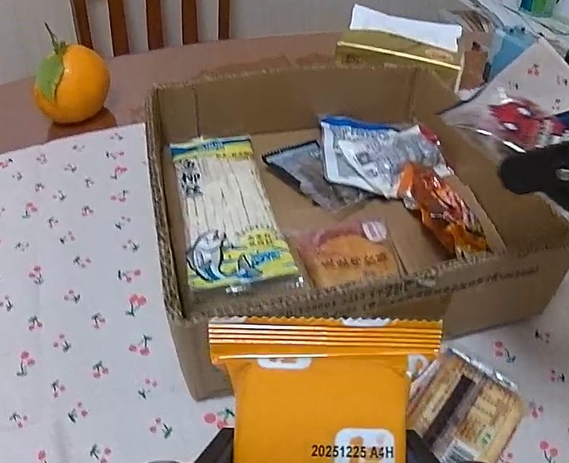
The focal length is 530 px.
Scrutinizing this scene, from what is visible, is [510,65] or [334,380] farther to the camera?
[510,65]

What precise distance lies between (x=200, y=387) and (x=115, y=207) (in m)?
0.195

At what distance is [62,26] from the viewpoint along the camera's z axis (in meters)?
1.156

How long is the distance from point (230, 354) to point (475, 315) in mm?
211

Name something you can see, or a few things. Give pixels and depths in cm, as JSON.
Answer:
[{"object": "orange snack packet", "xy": [318, 443], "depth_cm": 12.8}, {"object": "cardboard box", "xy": [368, 292], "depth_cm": 26.5}]

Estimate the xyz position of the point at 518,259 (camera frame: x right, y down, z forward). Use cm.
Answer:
(13.4, 1.3, 28.3)

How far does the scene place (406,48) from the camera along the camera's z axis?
1.722ft

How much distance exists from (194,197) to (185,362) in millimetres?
149

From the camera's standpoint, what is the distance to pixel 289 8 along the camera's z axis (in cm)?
131.4

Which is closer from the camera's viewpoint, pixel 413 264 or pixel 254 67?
pixel 413 264

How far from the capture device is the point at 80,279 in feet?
1.185

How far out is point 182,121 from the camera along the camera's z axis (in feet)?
1.456

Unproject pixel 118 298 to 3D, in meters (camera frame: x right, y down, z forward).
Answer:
(-0.115, 0.043, 0.351)

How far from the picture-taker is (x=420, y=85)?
47.5cm

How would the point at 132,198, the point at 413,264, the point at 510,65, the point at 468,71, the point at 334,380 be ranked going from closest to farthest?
the point at 334,380 < the point at 413,264 < the point at 132,198 < the point at 510,65 < the point at 468,71

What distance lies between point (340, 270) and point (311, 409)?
0.620ft

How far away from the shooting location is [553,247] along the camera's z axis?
0.947ft

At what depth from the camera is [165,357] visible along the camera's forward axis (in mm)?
318
